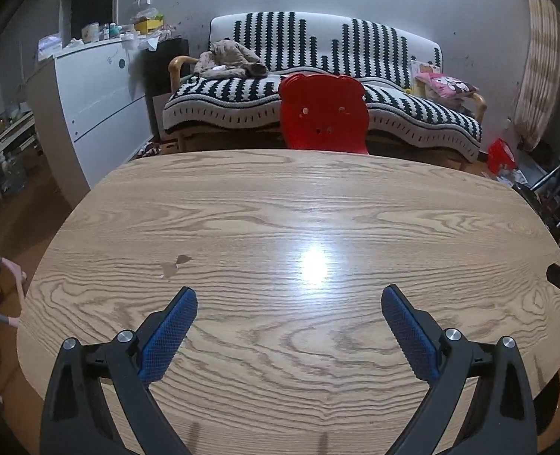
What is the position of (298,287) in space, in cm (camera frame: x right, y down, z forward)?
(1.9, 6.3, 23.5)

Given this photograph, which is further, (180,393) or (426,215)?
(426,215)

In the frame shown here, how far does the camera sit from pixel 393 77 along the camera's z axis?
1.08 metres

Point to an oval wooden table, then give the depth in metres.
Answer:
[286, 213], 0.316 metres

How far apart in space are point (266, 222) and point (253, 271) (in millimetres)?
78

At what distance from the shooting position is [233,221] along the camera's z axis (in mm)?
304

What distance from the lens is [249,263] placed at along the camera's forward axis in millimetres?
257

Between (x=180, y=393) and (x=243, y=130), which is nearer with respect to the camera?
(x=180, y=393)

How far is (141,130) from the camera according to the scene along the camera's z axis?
4.145 feet

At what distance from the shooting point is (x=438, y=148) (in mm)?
885

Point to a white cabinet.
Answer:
(88,105)

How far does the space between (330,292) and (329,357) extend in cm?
7.0

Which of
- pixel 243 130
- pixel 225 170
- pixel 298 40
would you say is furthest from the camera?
pixel 298 40

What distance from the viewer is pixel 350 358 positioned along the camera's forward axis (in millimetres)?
179

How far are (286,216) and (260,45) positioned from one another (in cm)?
133.8

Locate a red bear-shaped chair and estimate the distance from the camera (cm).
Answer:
(323, 112), 67.5 cm

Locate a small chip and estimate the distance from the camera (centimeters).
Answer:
[174,265], 25.0 centimeters

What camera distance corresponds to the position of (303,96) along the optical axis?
617 millimetres

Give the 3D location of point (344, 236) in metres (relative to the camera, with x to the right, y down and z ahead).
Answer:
(0.083, 0.012, 0.287)

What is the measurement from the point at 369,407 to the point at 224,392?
0.13 metres

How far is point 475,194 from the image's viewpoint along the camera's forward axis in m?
0.37
